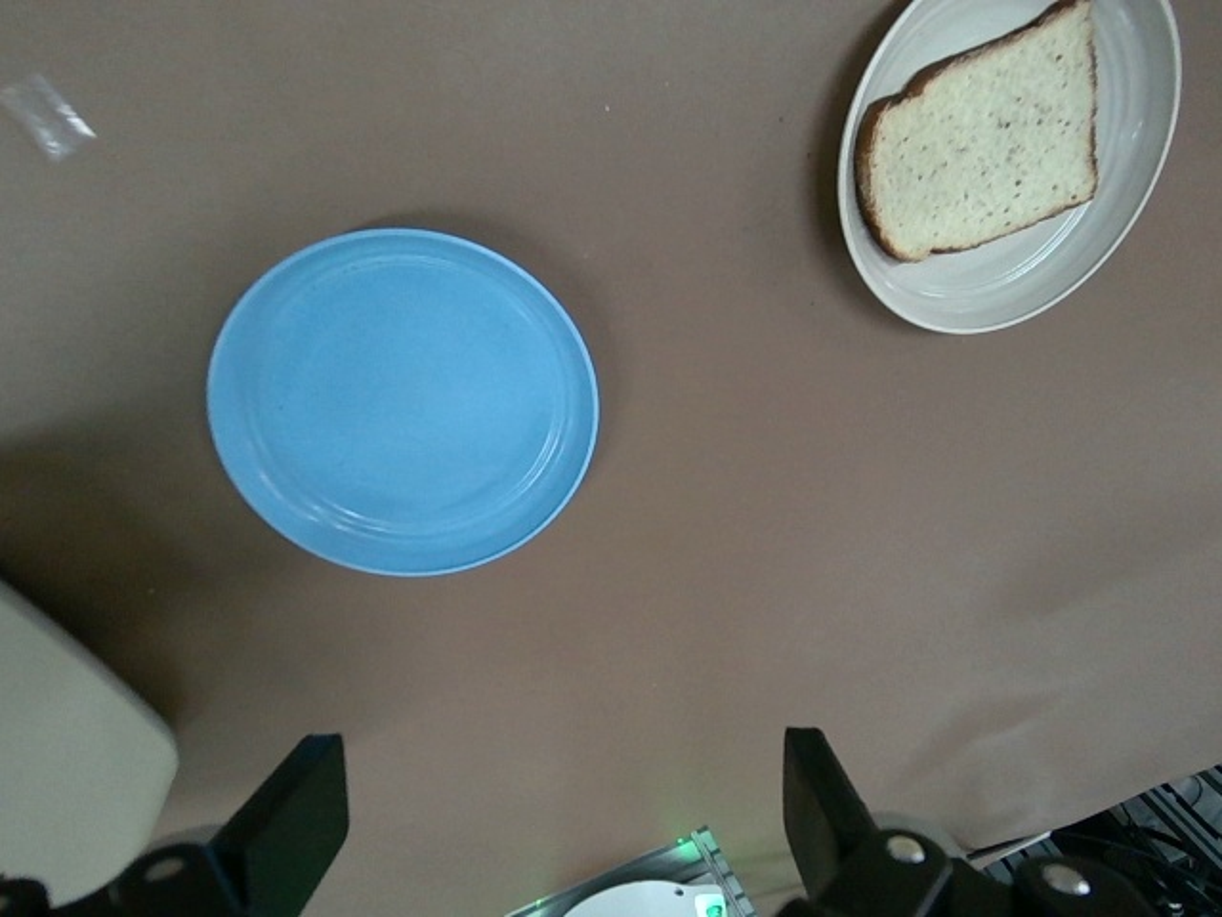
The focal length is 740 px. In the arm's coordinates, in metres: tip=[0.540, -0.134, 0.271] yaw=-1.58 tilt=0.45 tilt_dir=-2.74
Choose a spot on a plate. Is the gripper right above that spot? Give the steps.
Plate: pixel (405, 390)
Going straight down, the gripper lands at: (498, 350)
Offset right in the picture ≈ -0.052 m
Offset up in the picture ≈ -0.018 m
Picture right, in the arm's axes = (cos(yaw), sin(yaw)) = (cos(-1.58), sin(-1.58)) = (-0.009, -1.000)
Picture up, in the arm's axes = (-sin(yaw), cos(yaw)) = (1.000, -0.009)
Move = offset right × picture right + offset up × picture up = -0.052 × (-0.009, -1.000) + (-0.018) × (1.000, -0.009) = (-0.018, 0.052) m
Goal = tip + move = (0.540, -0.134) + (-0.018, 0.052) = (0.522, -0.082) m
Length of the move = √((-0.018)² + 0.052²) = 0.055 m
Lined up (within 0.02 m)? 0.055 ≥ 0.02, so no
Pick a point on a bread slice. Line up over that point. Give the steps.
Bread slice: pixel (978, 153)
Going straight down, the gripper lands at: (498, 350)
Offset right in the picture ≈ 0.265 m
Offset up in the picture ≈ 0.088 m
Picture right, in the arm's axes = (cos(yaw), sin(yaw)) = (cos(-1.58), sin(-1.58)) = (-0.009, -1.000)
Picture up, in the arm's axes = (-sin(yaw), cos(yaw)) = (1.000, -0.009)
Move = offset right × picture right + offset up × picture up = 0.265 × (-0.009, -1.000) + 0.088 × (1.000, -0.009) = (0.086, -0.266) m
Goal = tip + move = (0.540, -0.134) + (0.086, -0.266) = (0.626, -0.400) m
Length of the move = √(0.086² + (-0.266)²) = 0.280 m
Lined up to begin with (within 0.02 m)? 0.280 ≥ 0.02, so no
